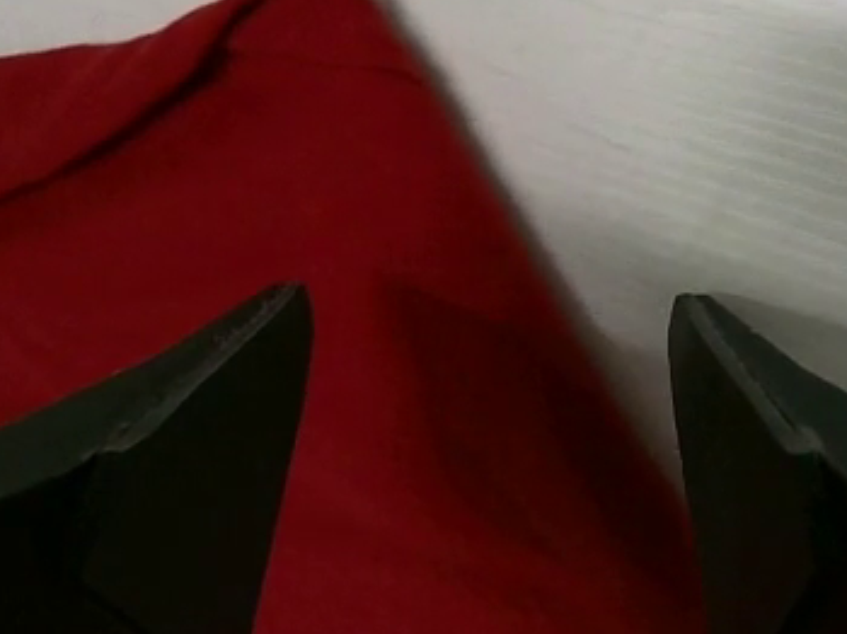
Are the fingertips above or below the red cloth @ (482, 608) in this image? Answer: above
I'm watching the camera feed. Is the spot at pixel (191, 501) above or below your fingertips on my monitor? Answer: below
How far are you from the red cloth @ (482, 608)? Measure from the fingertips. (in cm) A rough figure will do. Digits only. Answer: 7
